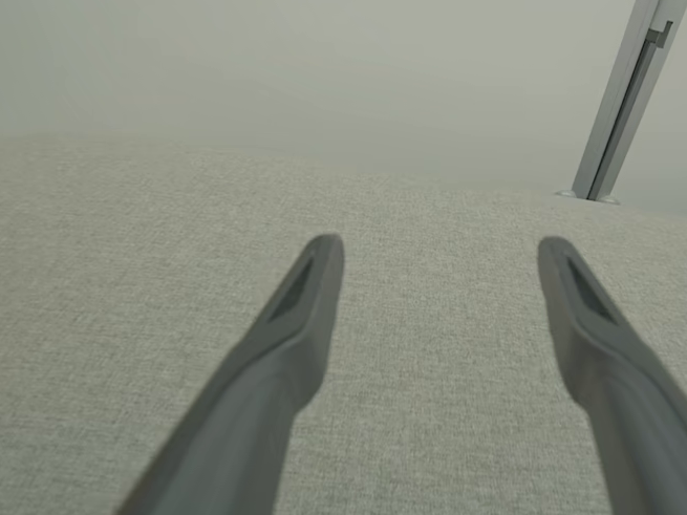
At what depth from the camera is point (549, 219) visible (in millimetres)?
391

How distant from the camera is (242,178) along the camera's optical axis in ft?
1.376

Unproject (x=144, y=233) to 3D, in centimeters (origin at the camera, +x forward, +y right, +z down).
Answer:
(34.4, -11.8, -1.6)

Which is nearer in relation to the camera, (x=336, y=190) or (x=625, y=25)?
(x=336, y=190)

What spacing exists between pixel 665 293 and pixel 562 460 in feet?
0.545

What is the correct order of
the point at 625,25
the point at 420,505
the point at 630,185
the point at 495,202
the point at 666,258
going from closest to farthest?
the point at 420,505 → the point at 666,258 → the point at 495,202 → the point at 625,25 → the point at 630,185

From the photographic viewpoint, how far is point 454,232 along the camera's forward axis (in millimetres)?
364

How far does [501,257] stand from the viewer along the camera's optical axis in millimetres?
336

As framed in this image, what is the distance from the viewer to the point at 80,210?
0.367 meters

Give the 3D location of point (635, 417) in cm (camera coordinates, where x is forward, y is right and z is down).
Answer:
(6.2, 3.7, 2.1)

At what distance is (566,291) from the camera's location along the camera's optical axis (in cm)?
8.2

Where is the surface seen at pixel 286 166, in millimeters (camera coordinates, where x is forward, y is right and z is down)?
(455, -47, -79)

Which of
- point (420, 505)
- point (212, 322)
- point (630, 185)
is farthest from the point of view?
point (630, 185)

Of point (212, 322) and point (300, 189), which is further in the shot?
point (300, 189)

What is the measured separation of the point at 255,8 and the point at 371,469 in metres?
0.634

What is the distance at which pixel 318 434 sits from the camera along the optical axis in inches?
8.94

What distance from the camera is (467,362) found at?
25.7 cm

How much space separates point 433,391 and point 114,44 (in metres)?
0.706

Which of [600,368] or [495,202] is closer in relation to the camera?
[600,368]

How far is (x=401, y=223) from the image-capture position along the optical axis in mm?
368

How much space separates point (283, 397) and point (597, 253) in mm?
331

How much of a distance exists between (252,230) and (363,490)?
192 mm

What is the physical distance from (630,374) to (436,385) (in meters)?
0.185
